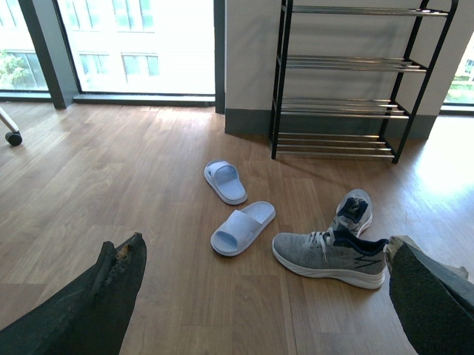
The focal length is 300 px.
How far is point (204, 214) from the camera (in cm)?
92.6
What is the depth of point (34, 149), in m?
1.327
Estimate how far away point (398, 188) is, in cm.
102.4
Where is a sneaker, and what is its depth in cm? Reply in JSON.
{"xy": [335, 254], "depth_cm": 68.5}
